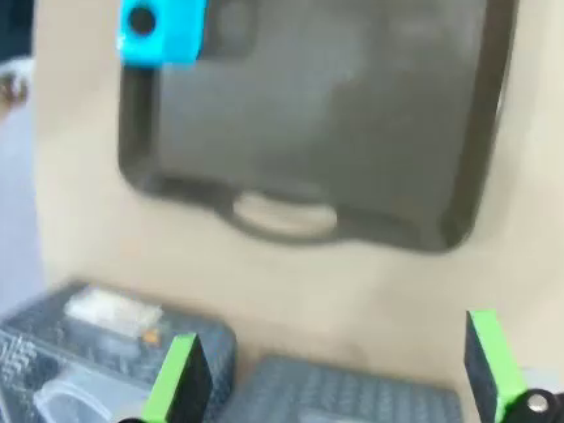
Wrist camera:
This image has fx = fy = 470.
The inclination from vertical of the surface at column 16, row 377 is 6 degrees.
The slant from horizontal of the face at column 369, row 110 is 1 degree.
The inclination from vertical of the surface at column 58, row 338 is 7 degrees.
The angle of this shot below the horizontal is 66 degrees.
